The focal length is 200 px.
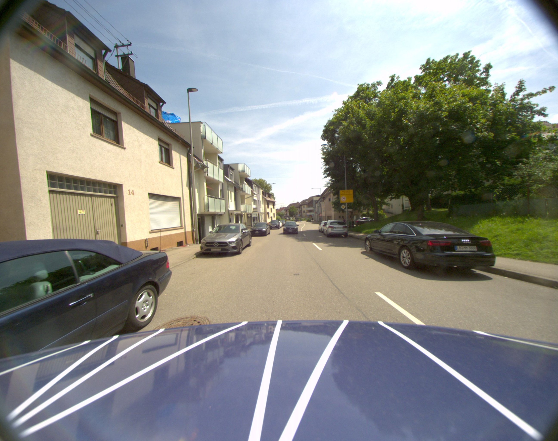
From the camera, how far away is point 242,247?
9585 millimetres

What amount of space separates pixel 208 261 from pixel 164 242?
12.4 feet

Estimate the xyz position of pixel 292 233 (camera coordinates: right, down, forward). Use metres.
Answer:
(1.42, 1.21, 22.96)

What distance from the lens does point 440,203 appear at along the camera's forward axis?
86.1 feet

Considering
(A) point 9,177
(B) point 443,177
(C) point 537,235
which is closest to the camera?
(A) point 9,177

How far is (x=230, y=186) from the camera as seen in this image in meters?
22.6

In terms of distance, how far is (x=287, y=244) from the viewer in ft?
46.0

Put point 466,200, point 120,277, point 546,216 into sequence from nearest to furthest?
point 120,277, point 546,216, point 466,200

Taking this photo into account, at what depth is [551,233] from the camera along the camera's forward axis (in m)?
6.68

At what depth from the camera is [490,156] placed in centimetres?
1130

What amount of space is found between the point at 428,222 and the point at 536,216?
8897mm

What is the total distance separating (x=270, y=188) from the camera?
69421mm

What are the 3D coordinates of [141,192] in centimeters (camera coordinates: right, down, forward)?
(-634, -139, 893)

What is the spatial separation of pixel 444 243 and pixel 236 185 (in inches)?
833

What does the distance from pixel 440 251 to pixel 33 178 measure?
35.1ft

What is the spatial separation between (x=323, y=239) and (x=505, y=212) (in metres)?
10.6

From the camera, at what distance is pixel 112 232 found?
764 centimetres

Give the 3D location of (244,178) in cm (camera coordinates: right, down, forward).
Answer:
(-553, -678, 3026)

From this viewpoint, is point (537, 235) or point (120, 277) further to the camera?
point (537, 235)

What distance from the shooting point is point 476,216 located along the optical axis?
428 inches

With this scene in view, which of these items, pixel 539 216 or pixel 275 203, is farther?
pixel 275 203

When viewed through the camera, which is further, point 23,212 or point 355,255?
point 355,255

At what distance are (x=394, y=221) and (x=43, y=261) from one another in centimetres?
2630
